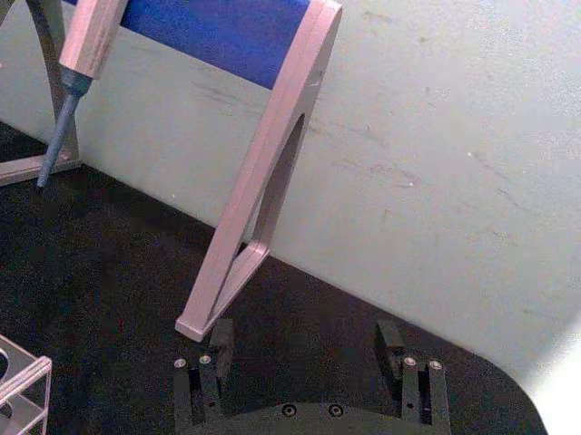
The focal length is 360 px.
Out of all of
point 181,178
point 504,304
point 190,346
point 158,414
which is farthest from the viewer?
point 181,178

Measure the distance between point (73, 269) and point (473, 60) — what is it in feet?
1.36

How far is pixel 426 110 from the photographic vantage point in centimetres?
35.5

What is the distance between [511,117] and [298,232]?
25.1cm

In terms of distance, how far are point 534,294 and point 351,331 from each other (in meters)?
0.20

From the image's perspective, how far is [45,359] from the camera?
0.16 metres

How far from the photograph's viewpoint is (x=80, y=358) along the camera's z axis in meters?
0.25

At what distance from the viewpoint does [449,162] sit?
0.37 meters

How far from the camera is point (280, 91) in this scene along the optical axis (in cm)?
25.5

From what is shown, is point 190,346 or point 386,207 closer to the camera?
point 190,346

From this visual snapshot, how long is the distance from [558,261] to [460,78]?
0.22m

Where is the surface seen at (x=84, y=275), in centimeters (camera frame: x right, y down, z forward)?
(-18.3, 5.2, 31.9)

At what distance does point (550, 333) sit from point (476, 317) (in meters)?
0.08

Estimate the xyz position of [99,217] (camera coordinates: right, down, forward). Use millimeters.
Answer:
(-210, 0, 396)

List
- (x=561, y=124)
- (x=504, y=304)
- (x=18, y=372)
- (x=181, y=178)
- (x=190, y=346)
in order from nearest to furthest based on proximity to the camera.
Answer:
1. (x=18, y=372)
2. (x=190, y=346)
3. (x=561, y=124)
4. (x=504, y=304)
5. (x=181, y=178)

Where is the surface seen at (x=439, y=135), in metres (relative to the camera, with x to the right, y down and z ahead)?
(0.153, -0.083, 0.360)

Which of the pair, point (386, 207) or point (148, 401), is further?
point (386, 207)

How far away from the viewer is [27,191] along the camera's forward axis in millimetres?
392

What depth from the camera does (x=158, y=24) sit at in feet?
0.90

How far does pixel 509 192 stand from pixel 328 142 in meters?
0.19

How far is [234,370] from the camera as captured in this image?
0.29 m

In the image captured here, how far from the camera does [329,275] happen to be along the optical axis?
447mm
